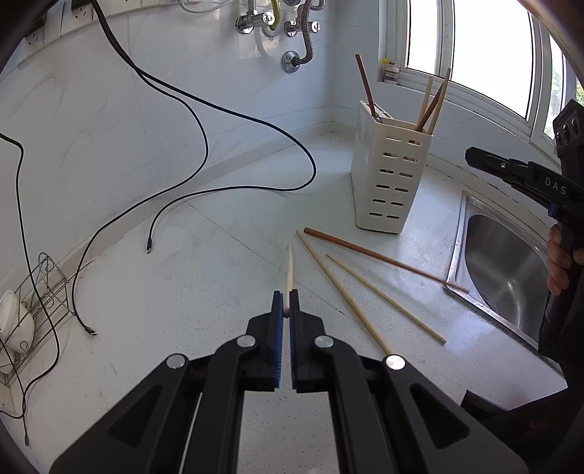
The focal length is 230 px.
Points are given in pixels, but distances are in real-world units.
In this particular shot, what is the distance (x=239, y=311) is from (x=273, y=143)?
457 mm

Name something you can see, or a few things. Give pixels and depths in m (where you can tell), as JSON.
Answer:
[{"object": "cream slotted utensil holder", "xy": [386, 179], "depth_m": 0.267}, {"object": "pale chopstick", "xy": [289, 265]}, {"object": "speckled white bench", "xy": [153, 328], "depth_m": 0.221}, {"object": "dark brown chopstick", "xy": [379, 257], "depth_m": 0.296}, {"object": "wire rack", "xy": [42, 290]}, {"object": "steel sink", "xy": [511, 263]}]

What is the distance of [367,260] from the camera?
295mm

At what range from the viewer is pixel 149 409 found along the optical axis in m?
0.046

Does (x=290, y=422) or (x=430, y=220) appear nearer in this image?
(x=290, y=422)

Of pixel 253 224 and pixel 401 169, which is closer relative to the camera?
pixel 401 169

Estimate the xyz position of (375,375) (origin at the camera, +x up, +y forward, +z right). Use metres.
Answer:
(-0.047, 0.066, 0.031)

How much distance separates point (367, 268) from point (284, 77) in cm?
49.4

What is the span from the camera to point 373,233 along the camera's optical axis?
33.4 cm

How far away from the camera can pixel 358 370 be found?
6.1 cm

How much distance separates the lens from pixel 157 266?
28.9 cm

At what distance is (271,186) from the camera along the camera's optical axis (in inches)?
17.02

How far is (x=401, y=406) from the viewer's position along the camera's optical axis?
4.5 centimetres

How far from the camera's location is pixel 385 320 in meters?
0.230

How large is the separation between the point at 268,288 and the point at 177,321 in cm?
11.9

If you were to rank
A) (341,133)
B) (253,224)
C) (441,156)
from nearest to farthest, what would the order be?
(253,224) < (441,156) < (341,133)

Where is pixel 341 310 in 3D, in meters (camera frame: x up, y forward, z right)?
(-0.075, 0.243, 0.059)

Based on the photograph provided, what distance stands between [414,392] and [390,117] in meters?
0.319
